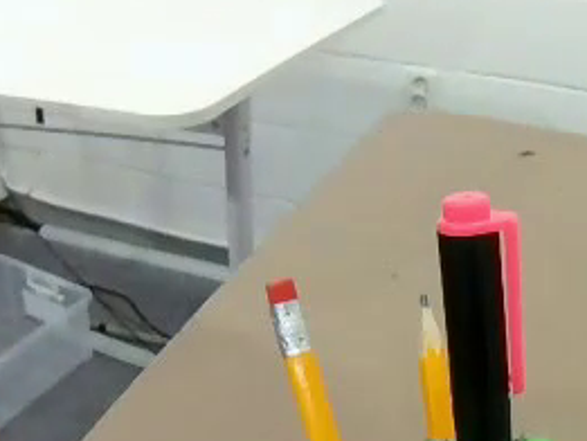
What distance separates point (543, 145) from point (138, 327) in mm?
1512

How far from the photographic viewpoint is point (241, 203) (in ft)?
3.622

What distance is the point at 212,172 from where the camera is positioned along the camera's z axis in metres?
2.139

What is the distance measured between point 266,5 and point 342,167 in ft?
1.991

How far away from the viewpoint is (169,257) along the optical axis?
90.38 inches

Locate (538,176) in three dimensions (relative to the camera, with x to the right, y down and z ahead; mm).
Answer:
(192, -36, 622)

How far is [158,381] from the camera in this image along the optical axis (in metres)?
0.415

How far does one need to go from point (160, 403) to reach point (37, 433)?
144.8 cm

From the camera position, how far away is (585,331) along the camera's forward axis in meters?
0.442

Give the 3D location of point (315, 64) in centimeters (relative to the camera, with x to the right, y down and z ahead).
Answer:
(4.6, -36.1, 187.2)

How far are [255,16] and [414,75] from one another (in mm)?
756

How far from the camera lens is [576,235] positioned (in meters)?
0.540

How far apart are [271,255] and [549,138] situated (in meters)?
0.308

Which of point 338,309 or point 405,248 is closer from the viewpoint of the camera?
point 338,309

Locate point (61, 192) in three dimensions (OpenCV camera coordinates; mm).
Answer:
(-708, -90, 2425)

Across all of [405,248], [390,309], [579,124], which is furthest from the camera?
[579,124]

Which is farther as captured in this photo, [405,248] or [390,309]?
[405,248]

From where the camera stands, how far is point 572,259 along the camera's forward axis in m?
0.508

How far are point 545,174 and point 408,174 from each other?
110mm

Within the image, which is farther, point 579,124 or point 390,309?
point 579,124

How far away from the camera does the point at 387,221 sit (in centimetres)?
55.5

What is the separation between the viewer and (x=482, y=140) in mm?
681

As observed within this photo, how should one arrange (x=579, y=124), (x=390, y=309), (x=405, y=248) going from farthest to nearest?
(x=579, y=124) > (x=405, y=248) > (x=390, y=309)
